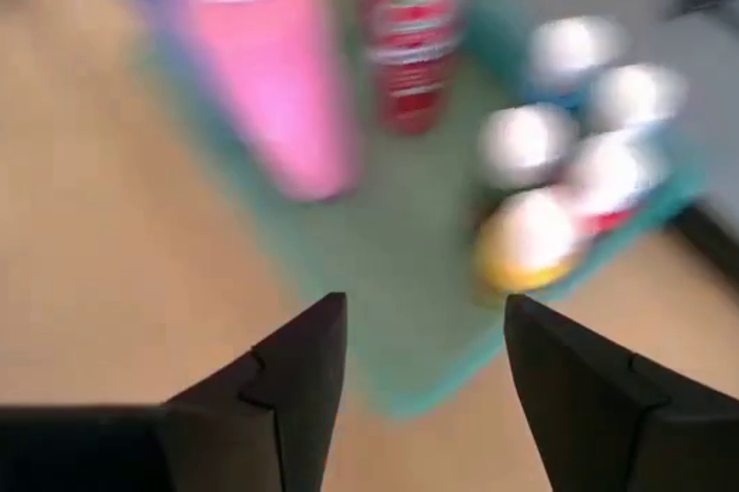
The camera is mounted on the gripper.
Distance of the pink bottle from the lens? Tell me briefly. Answer: The camera is 155 mm from the pink bottle.
In the gripper's own frame, where vertically is the pink bottle compared with the gripper's line of pointing? Tell me briefly. Answer: 68 mm up.
does the gripper need to shift right to line up with the pink bottle
Return a boolean. Answer: False
